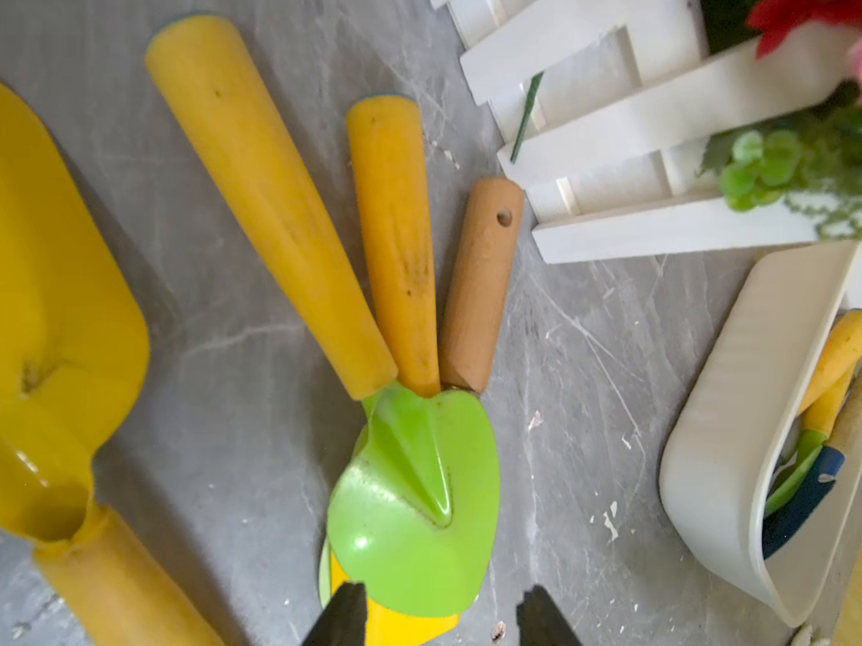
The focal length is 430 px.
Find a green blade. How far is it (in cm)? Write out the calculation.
Pixel: (415, 506)
Edge pixels: (393, 613), (437, 395)
Size in the image = √((437 - 393)² + (613 - 395)²) = 222 px
True size ≈ 8.0 cm
Depth = focal length × true size / size in the image = 430 × 8.0 / 222 = 15.5 cm
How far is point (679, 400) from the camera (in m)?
0.298
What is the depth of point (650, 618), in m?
0.309
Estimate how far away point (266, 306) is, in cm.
14.4
